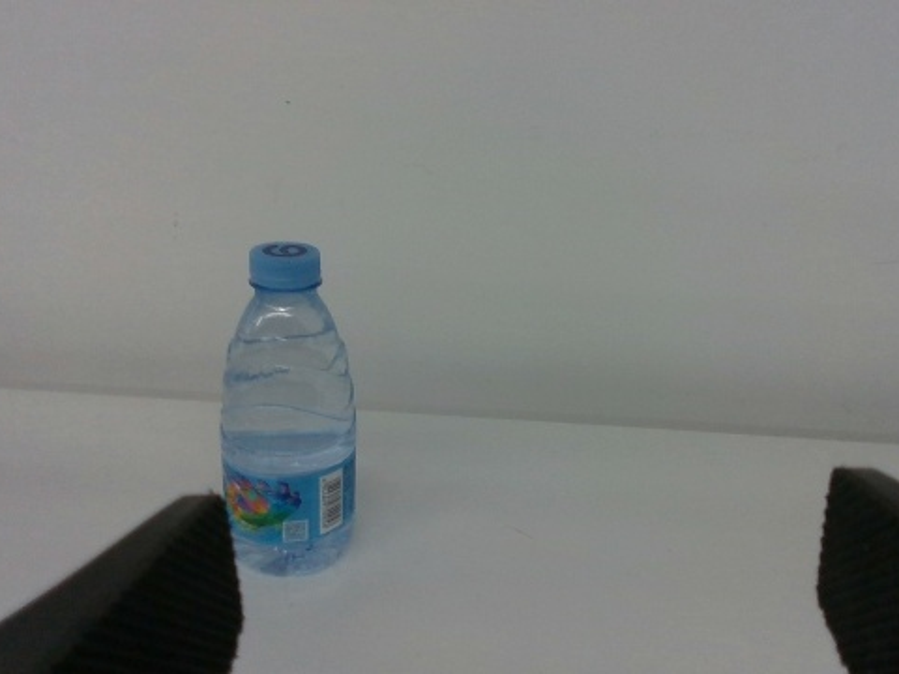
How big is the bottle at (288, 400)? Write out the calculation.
Real size ≈ 16.7 cm
Endpoints: (288, 242), (288, 573)
Size in the image = 573 - 242 = 331 px
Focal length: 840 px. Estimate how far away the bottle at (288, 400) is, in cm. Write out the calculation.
Depth = focal length · real size / size in the image = 840 · 16.7 / 331 = 42.4 cm
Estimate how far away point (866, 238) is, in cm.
63.6
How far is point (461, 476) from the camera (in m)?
0.543
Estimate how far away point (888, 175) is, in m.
0.618
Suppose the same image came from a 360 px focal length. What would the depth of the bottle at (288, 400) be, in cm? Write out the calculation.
Depth = focal length · real size / size in the image = 360 · 16.7 / 331 = 18.2 cm
